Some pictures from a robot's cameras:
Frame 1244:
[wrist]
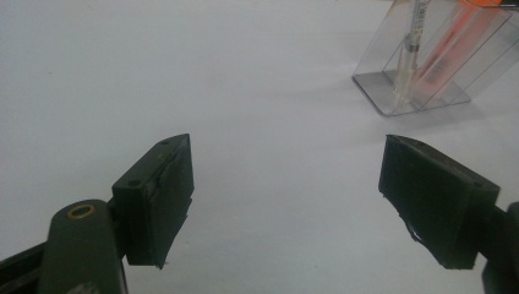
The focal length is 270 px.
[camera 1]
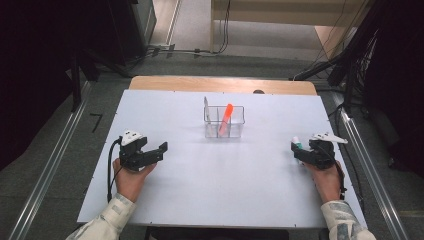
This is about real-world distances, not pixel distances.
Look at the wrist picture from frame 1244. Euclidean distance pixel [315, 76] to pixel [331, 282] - 18.0 cm.
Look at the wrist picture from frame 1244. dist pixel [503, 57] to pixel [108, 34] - 34.0 cm.
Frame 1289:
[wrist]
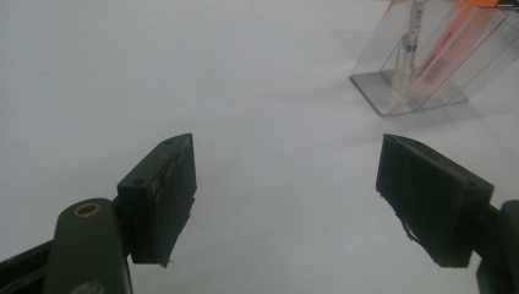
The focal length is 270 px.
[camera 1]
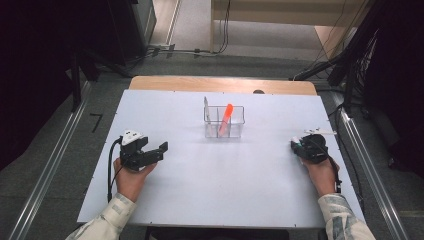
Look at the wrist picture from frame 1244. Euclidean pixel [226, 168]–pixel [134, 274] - 7.9 cm.
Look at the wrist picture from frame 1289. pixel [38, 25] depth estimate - 22.7 cm.
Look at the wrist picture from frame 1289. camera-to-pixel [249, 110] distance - 21.2 cm.
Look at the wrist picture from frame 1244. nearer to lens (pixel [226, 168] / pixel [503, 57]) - Pixel [226, 168].
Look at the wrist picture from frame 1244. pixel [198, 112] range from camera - 20.2 cm.
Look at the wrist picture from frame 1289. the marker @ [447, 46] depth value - 19.2 cm.
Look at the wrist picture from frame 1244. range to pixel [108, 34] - 23.7 cm.
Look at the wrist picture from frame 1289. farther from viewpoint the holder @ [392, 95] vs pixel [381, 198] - The holder @ [392, 95].
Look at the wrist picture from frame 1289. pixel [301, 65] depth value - 26.2 cm.
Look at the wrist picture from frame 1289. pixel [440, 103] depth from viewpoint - 25.3 cm.
